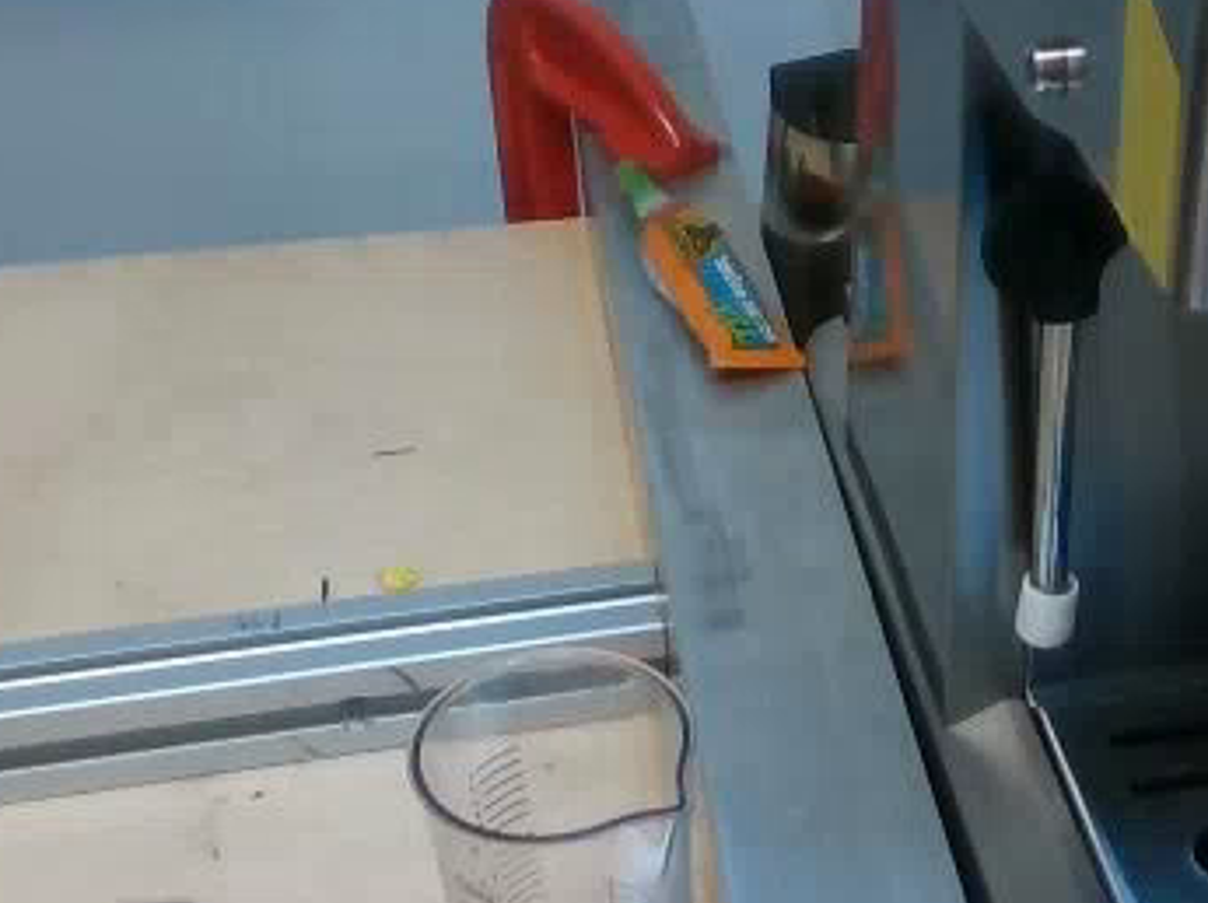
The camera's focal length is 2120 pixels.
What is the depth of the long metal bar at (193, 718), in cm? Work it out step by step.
Physical span ≈ 3.8 cm
Edges: (181, 623), (201, 772)
Apparent span = √((201 − 181)² + (772 − 623)²) = 150 px
Distance from the camera = focal length × physical span ÷ apparent span = 2120 × 3.8 ÷ 150 = 53.7 cm
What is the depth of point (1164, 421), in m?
0.45
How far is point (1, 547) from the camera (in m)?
0.62
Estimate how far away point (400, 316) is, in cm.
71.8
